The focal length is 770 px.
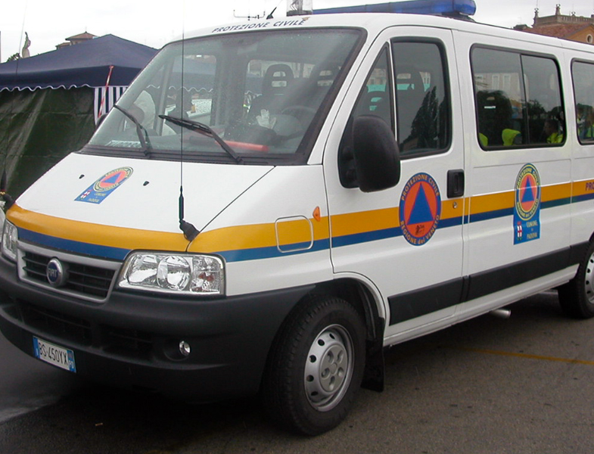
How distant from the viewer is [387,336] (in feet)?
15.1

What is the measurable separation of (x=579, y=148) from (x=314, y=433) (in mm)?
3580

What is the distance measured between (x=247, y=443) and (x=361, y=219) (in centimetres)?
136

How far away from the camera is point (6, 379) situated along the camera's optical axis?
16.8ft

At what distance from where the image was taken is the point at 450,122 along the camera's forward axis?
4921mm

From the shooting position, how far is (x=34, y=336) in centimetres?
420

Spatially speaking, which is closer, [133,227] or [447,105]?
[133,227]

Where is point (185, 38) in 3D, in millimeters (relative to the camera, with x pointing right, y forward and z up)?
(-760, 5282, 1285)

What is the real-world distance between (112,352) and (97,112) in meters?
5.74

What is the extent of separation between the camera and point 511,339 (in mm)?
6307

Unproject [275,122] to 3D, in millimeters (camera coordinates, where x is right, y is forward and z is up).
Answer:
(-117, 4255, 573)

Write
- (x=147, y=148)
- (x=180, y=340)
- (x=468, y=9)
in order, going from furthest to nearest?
(x=468, y=9)
(x=147, y=148)
(x=180, y=340)

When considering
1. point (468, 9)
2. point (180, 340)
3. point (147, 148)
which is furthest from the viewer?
point (468, 9)

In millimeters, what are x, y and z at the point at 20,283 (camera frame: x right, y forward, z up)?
(-1531, 4300, -312)

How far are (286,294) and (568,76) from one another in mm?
3716

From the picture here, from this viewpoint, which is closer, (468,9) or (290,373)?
(290,373)

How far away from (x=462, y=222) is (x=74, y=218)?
2.45 m

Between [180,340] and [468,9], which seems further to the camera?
[468,9]

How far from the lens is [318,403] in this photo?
167 inches

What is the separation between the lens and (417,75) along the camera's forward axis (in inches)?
186

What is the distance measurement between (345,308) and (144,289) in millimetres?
1132

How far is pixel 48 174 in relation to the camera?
485 centimetres

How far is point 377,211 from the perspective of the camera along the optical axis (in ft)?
14.3
